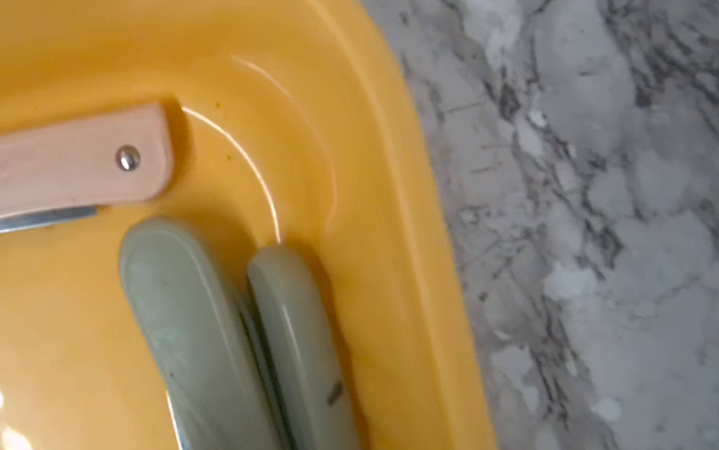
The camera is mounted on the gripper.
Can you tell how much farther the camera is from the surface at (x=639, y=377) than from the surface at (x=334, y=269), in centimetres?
3.3

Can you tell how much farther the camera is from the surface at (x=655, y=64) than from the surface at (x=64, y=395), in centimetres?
3.9

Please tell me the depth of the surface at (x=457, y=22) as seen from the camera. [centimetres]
15.8

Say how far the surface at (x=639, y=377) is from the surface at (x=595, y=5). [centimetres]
8.8

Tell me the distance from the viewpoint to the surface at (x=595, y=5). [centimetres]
16.6

